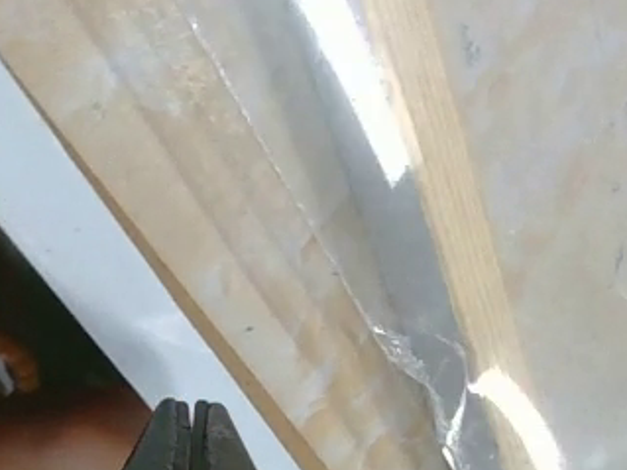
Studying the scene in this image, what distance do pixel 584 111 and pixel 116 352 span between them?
0.13m

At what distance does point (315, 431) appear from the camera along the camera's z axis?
18.8cm

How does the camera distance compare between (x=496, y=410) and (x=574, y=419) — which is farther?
(x=574, y=419)

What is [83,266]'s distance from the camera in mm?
147

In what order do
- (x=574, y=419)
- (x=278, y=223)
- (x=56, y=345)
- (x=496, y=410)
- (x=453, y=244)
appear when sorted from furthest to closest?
1. (x=574, y=419)
2. (x=496, y=410)
3. (x=453, y=244)
4. (x=278, y=223)
5. (x=56, y=345)

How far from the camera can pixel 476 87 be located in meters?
0.20

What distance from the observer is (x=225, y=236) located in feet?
0.54

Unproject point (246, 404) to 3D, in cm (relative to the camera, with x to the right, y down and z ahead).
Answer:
(-1.4, 3.5, 17.3)

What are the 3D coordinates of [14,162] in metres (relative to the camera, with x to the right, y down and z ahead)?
(-0.049, -0.012, 0.136)

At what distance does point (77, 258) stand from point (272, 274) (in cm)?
4.3

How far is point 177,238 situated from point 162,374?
26 millimetres

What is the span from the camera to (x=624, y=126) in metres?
0.23

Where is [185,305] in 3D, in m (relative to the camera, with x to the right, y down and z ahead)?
(-0.025, 0.014, 0.163)

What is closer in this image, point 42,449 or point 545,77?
point 42,449

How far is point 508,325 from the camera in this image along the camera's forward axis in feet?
0.72

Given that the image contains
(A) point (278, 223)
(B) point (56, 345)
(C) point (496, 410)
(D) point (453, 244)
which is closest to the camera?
(B) point (56, 345)

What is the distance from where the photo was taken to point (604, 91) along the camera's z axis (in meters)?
0.22

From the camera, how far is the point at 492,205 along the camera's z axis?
0.21 metres

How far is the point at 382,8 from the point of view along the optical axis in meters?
0.18

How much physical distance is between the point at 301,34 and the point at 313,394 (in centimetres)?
7.5

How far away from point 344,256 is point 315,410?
0.113ft

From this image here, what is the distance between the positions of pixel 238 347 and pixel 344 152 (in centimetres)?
4.5

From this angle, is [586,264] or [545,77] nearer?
[545,77]
